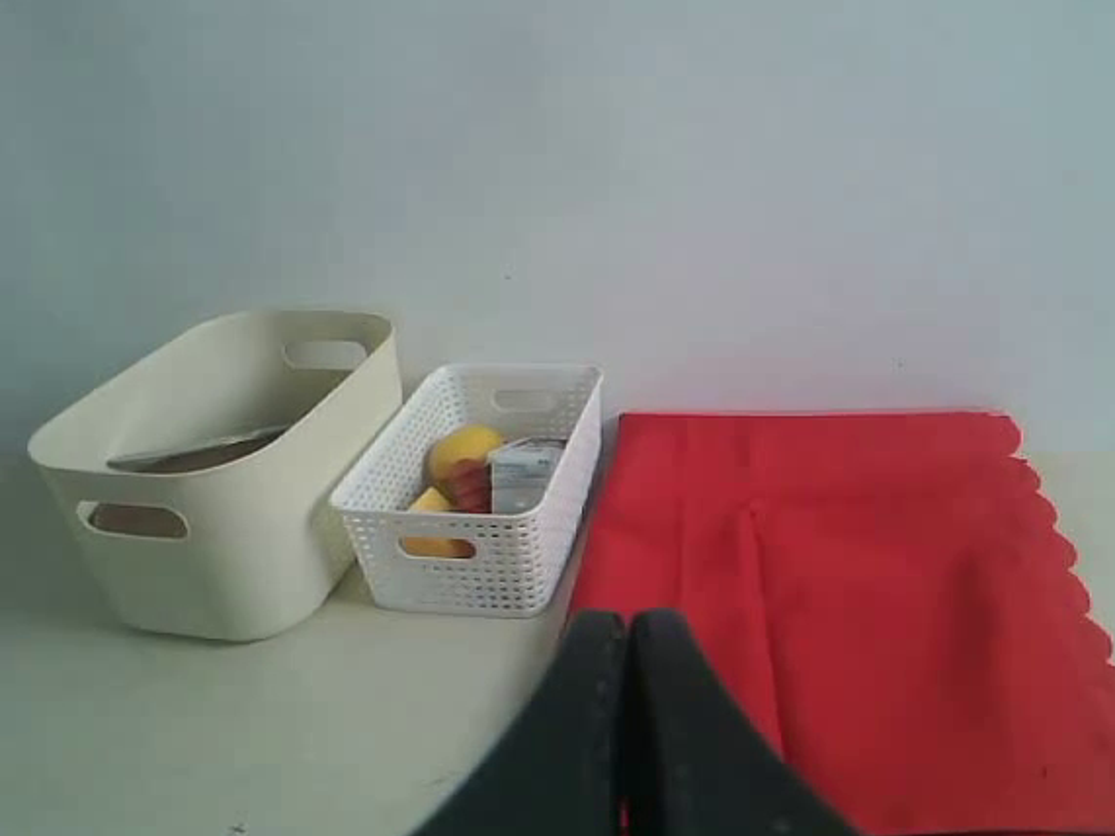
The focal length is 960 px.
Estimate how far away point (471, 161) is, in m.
0.713
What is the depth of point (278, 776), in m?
0.548
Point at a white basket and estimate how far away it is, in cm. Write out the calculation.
Position in the image: (510, 577)
Edge pixels: (334, 491), (586, 491)
Size in pixels = 586 - 334 = 252 px
Real size ≈ 17.9 cm
Distance from the camera = focal length · real size / size in pixels = 960 · 17.9 / 252 = 68.2 cm
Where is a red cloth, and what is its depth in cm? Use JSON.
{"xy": [866, 573], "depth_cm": 63.7}
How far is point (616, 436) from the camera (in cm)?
81.8
